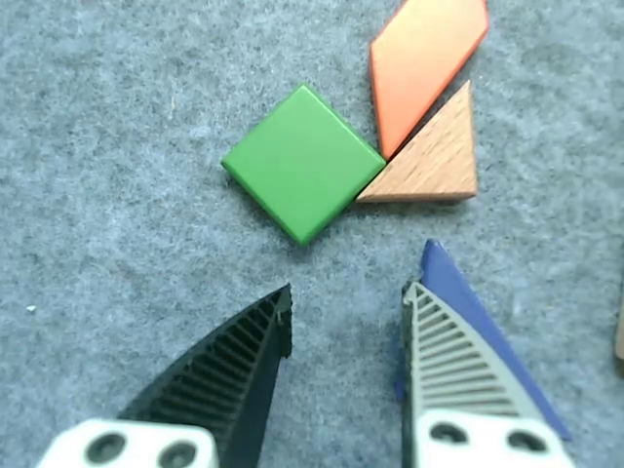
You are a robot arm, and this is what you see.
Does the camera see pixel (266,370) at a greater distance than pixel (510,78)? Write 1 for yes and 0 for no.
0
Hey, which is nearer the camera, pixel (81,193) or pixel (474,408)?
pixel (474,408)
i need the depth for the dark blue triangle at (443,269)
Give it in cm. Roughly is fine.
12
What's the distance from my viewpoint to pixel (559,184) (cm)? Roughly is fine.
13
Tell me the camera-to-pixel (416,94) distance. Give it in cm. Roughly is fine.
13
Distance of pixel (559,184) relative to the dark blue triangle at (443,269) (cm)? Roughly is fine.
5
